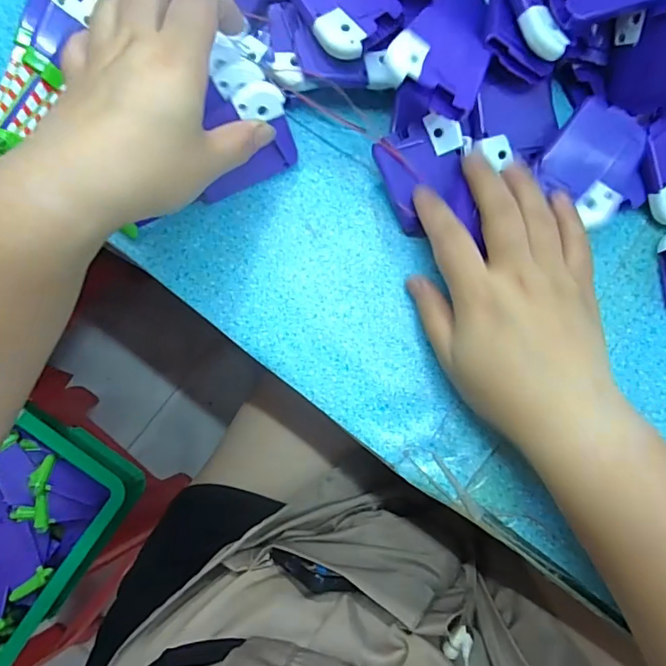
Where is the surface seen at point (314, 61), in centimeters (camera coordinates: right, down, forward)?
(-1.1, -16.1, 27.6)

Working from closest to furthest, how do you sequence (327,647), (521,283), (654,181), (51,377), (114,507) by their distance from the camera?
(521,283)
(654,181)
(327,647)
(114,507)
(51,377)

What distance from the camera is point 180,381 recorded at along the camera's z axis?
1.006 m

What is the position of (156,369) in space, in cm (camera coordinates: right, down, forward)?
(-36.1, 7.3, 99.0)

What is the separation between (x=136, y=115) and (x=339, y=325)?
15.3 centimetres

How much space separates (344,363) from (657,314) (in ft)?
0.642

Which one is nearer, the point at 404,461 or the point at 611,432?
the point at 611,432

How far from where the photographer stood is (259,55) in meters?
0.297

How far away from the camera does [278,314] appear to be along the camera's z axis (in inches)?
11.43

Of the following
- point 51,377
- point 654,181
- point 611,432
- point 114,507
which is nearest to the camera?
point 611,432

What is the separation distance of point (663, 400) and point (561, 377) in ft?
0.366

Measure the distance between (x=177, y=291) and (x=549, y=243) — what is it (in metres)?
0.216

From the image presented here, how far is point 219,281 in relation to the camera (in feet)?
0.963

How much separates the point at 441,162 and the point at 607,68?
0.403 feet

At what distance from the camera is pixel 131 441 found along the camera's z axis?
989 mm

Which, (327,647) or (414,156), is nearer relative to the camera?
(414,156)

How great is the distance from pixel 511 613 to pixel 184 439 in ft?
2.509

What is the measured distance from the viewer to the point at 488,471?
278 millimetres

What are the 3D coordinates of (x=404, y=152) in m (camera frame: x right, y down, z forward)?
(0.042, -0.106, 0.274)

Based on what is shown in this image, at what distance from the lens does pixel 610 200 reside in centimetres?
27.1

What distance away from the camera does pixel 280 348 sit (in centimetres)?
28.9

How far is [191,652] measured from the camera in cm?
32.4
